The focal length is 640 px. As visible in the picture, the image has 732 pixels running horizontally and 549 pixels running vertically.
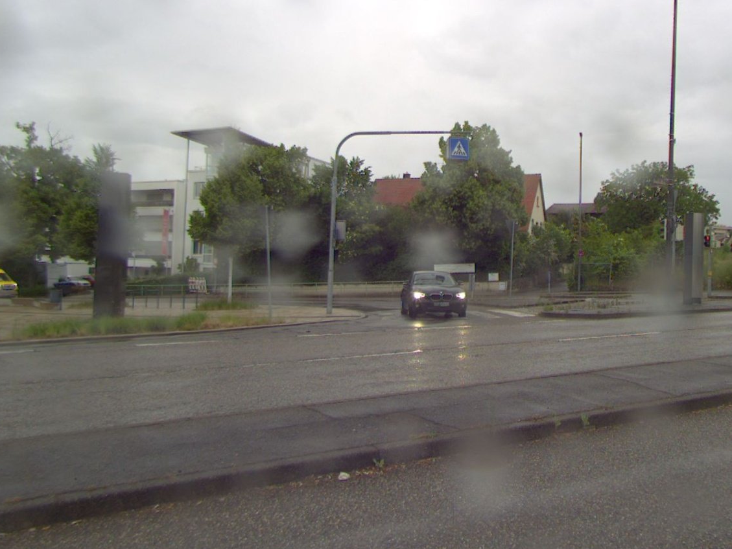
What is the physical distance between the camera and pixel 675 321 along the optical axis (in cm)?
1437

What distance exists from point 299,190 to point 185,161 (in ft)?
89.3

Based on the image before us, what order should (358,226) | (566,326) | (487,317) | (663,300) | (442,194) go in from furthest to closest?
(358,226) > (442,194) > (663,300) > (487,317) > (566,326)

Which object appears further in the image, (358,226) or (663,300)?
(358,226)

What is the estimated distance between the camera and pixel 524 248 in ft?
152

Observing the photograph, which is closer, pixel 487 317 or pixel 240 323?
pixel 240 323

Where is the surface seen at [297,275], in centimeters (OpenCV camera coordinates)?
(-527, 6, 5027)

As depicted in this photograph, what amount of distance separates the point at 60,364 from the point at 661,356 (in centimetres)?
793

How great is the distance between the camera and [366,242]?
1878 inches

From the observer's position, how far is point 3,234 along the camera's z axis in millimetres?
36490

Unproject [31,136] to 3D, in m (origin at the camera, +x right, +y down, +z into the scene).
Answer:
(-30.23, -12.11, 59.95)

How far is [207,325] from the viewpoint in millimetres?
14397

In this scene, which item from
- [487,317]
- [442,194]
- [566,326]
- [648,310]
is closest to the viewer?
[566,326]

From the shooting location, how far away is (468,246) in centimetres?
4451

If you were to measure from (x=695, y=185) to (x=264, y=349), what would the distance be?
78.9 m

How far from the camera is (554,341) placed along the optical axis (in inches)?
437

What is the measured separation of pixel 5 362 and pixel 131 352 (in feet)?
5.47

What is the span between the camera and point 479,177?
43.3m

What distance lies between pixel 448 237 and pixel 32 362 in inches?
1507

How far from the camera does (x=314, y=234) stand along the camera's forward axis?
4846 cm

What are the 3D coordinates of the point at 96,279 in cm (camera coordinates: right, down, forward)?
(-929, 12, 2287)

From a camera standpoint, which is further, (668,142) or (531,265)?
(531,265)

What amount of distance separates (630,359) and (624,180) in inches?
2987
